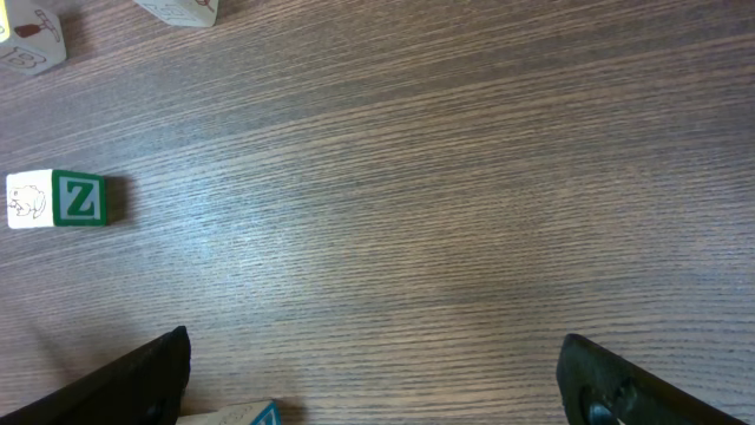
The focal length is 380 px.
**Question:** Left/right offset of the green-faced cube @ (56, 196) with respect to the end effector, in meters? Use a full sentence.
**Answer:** Centering the tool tip on the green-faced cube @ (56, 196) calls for a sideways translation of 0.163 m to the left.

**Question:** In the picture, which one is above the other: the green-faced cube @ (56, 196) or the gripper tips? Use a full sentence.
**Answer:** The green-faced cube @ (56, 196) appears above the gripper tips in the picture.

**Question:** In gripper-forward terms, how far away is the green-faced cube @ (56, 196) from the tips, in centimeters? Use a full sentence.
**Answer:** Moving straight along its axis, the tool tip reaches the level of the green-faced cube @ (56, 196) after 10.7 cm.

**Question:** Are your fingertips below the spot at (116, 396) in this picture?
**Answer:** No.

